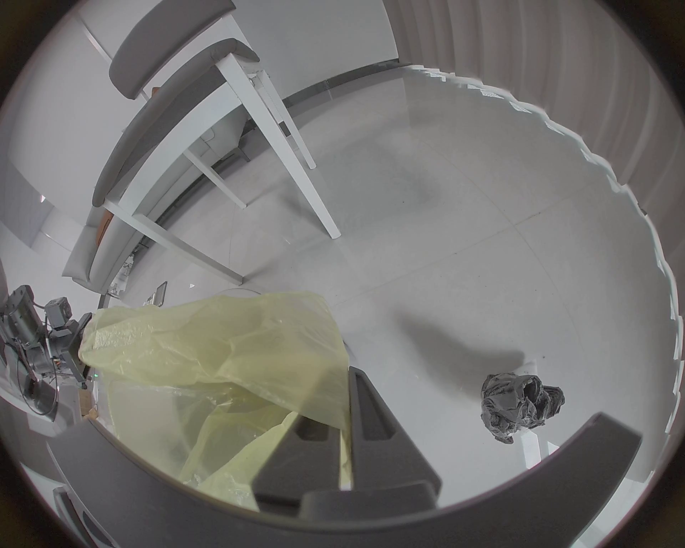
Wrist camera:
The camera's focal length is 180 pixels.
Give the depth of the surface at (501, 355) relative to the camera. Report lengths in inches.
10.1
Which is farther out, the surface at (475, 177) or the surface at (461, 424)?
surface at (475, 177)
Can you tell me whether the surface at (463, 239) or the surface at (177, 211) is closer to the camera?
surface at (463, 239)
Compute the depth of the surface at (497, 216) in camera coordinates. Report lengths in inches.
13.9
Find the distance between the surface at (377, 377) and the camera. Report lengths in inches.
12.6
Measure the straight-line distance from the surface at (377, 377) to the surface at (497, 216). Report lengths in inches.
18.0
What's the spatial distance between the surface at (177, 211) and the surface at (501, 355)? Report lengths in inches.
78.2
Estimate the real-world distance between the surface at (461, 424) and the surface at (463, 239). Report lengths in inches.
14.6
